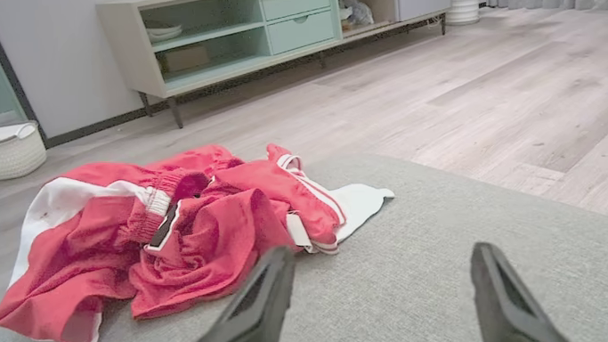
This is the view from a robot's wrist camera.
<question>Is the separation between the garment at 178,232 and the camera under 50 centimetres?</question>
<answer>Yes</answer>
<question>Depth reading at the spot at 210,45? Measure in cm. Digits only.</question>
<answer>236.8</answer>
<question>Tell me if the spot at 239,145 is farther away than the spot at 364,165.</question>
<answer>Yes</answer>
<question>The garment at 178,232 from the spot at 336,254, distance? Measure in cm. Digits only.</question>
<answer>12.8</answer>
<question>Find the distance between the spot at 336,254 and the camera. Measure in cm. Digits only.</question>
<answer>37.4</answer>
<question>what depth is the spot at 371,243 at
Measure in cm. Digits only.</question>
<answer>37.9</answer>
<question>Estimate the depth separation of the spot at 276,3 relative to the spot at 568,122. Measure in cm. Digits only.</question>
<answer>76.3</answer>
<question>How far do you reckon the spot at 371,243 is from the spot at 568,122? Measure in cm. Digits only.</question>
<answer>137.8</answer>
